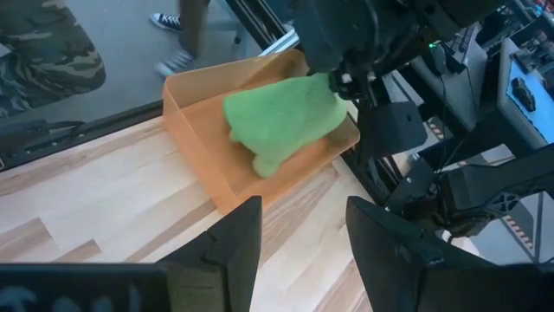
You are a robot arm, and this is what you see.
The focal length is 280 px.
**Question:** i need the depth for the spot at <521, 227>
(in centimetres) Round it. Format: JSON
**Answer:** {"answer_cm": 272}

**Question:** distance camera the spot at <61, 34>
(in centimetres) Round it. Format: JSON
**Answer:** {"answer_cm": 60}

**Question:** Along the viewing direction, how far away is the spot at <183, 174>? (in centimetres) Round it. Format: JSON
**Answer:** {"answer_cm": 35}

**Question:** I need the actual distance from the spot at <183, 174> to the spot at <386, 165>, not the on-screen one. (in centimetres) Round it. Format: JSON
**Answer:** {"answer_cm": 37}

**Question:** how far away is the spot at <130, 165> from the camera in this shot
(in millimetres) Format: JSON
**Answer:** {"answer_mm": 322}

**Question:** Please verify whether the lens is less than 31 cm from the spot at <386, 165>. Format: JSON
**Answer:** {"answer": false}

